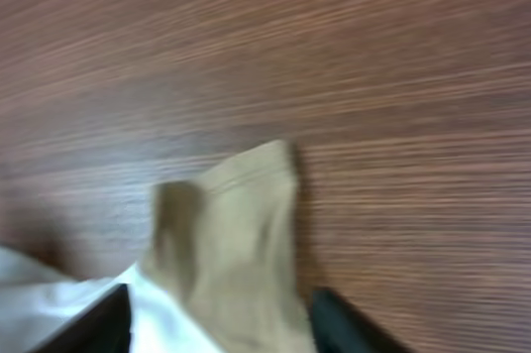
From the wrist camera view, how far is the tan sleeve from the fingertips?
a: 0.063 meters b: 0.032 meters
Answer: a
